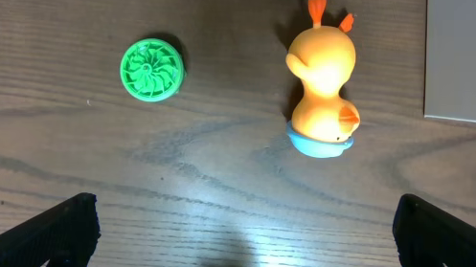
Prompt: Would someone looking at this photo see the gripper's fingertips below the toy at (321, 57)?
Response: Yes.

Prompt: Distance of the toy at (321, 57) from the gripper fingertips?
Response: Roughly 6.5 inches.

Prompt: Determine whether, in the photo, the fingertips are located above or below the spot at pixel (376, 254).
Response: Above.

